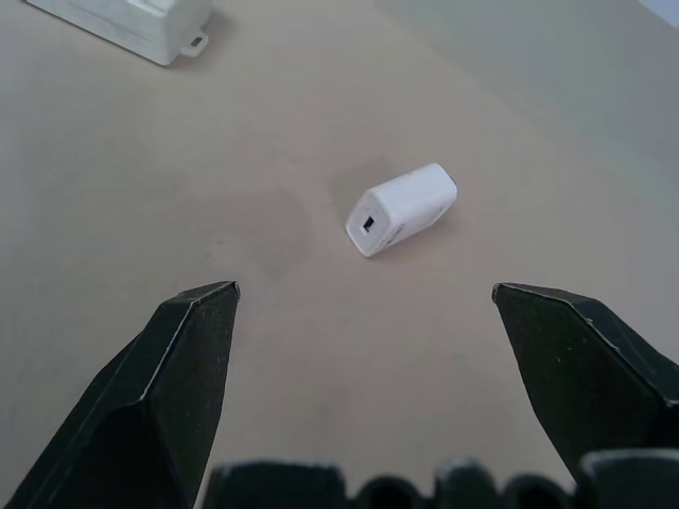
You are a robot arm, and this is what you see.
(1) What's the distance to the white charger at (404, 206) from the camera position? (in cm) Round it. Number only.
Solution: 17
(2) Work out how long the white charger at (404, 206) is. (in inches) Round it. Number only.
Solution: 2
